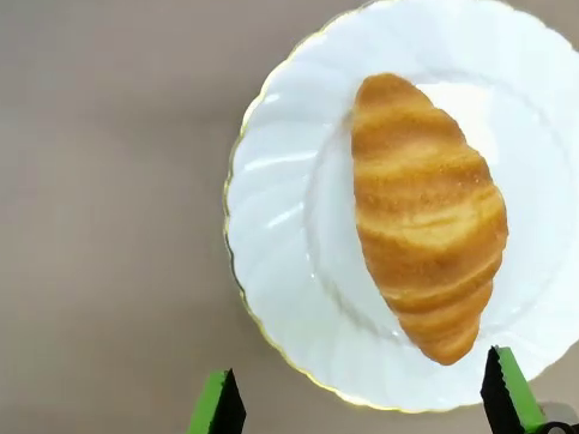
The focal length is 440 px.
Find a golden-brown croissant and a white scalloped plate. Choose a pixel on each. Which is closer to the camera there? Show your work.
Golden-brown croissant: pixel (427, 214), depth ≈ 17.3 cm
White scalloped plate: pixel (565, 149), depth ≈ 20.2 cm
Comparison: 17.3 < 20.2
Closer: golden-brown croissant
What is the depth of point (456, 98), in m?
0.195
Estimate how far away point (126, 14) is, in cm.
18.4
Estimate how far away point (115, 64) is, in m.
0.192
